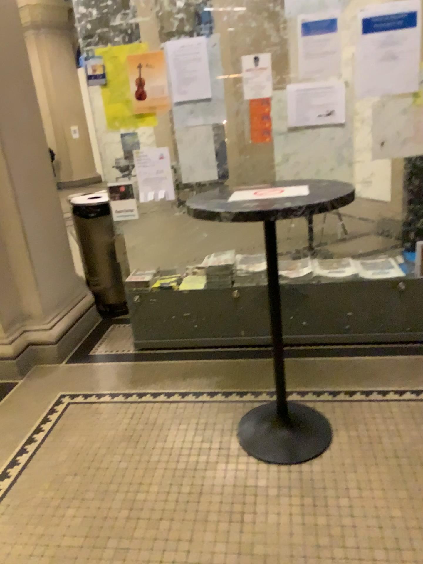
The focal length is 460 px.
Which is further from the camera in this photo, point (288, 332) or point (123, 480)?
point (288, 332)

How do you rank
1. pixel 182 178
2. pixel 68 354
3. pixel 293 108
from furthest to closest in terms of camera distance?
pixel 68 354, pixel 182 178, pixel 293 108

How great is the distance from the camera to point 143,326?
10.0 feet

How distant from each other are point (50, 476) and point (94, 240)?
191 cm

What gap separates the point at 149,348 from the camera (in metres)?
3.06

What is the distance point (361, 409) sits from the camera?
7.40ft

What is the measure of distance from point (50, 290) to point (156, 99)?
1505 mm

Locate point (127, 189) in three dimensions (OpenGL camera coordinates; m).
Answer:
(-0.49, 0.51, -2.75)

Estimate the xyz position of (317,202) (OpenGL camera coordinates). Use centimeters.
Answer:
(38, 26, -163)

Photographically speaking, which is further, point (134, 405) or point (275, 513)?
point (134, 405)

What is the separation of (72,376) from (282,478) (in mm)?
1505

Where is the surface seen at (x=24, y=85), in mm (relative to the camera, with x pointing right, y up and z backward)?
(-1178, 1201, -2934)

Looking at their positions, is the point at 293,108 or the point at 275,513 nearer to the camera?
the point at 275,513

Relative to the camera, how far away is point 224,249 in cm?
284

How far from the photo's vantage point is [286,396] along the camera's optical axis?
7.91 feet

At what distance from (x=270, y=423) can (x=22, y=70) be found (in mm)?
2582

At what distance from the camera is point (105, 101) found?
2.63 metres

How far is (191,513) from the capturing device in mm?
1762

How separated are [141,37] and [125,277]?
4.54 feet

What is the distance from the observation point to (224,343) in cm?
300

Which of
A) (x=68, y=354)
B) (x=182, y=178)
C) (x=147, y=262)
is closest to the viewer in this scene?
(x=182, y=178)

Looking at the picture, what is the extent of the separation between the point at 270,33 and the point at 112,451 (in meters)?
2.19

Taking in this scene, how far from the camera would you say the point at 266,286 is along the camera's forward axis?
2.29m
